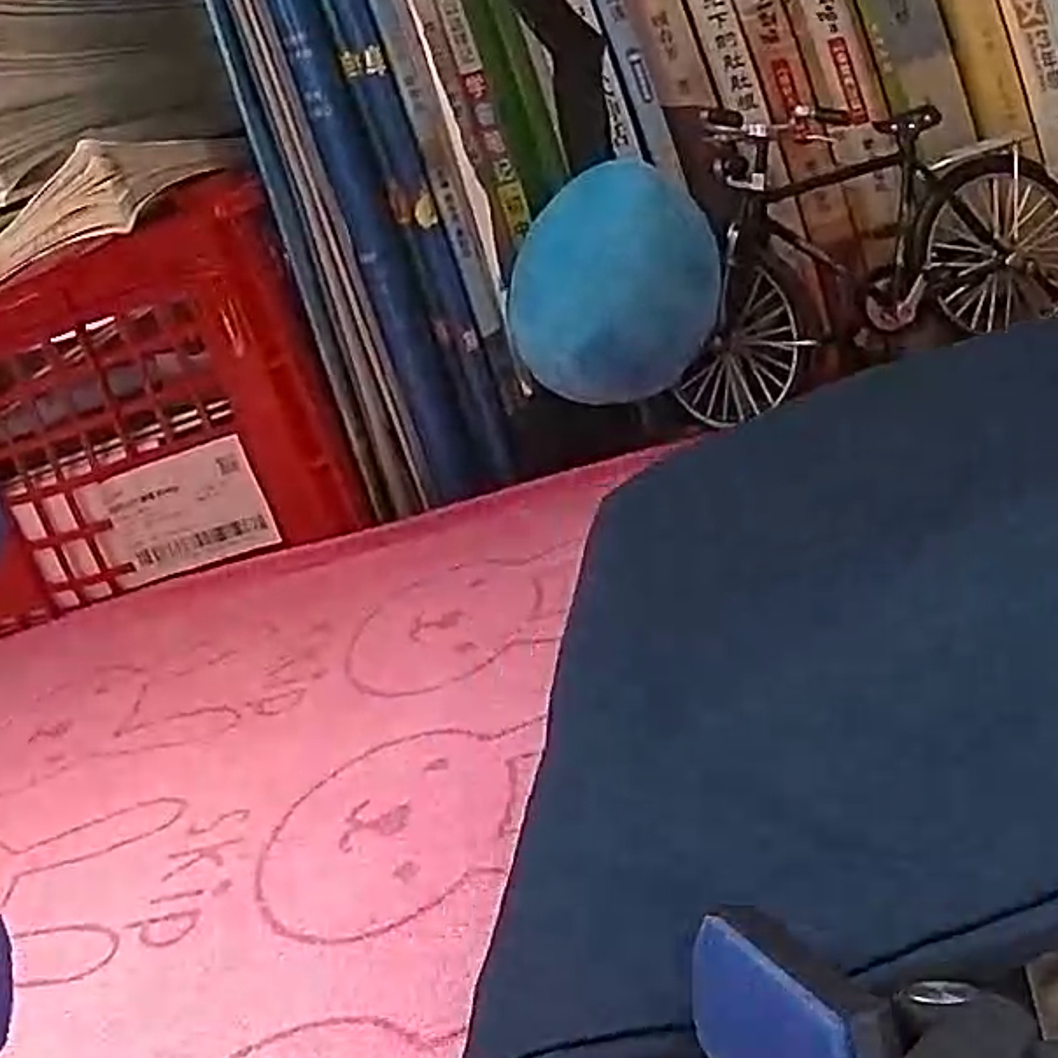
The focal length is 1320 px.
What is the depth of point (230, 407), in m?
0.44
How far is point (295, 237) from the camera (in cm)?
41.6
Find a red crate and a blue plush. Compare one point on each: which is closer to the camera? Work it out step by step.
Red crate: pixel (155, 344), depth ≈ 43.5 cm
Blue plush: pixel (612, 281), depth ≈ 38.4 cm
Comparison: 38.4 < 43.5
Answer: blue plush
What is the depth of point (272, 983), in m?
0.24
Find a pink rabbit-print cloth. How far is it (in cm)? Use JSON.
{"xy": [233, 803], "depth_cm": 31.6}
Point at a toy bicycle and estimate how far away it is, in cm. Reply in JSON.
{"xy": [992, 233], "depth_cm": 39.8}
